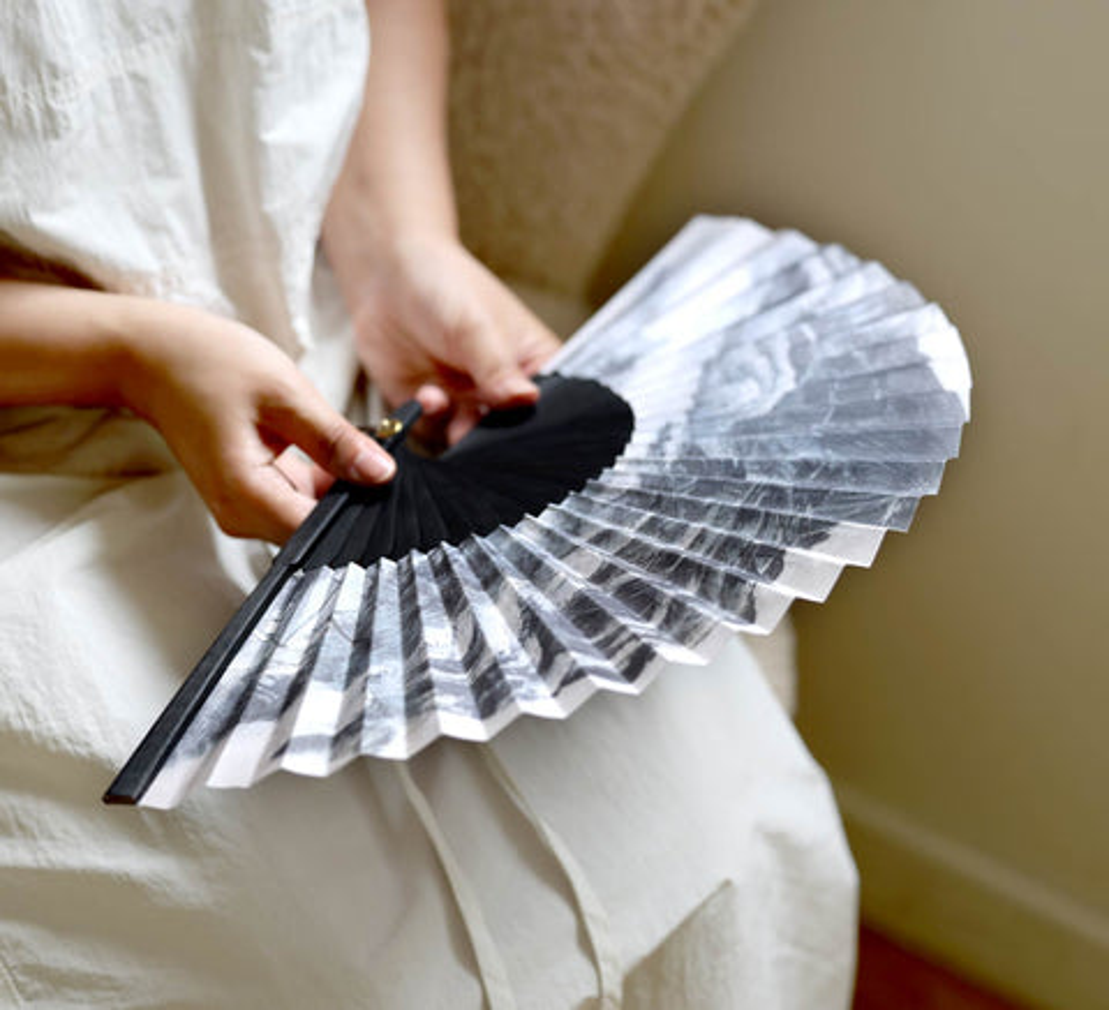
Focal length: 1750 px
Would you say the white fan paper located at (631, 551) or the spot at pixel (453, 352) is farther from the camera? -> The spot at pixel (453, 352) is further away.
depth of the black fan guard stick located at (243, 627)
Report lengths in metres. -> It's roughly 0.696 metres from the lens.
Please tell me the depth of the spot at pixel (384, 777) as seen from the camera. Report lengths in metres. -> It's about 0.746 metres away.
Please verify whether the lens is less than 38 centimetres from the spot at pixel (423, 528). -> No
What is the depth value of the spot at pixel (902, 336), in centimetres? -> The camera is 81.8 centimetres from the spot at pixel (902, 336).
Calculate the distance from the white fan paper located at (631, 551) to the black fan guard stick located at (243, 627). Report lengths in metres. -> That's roughly 0.159 metres.
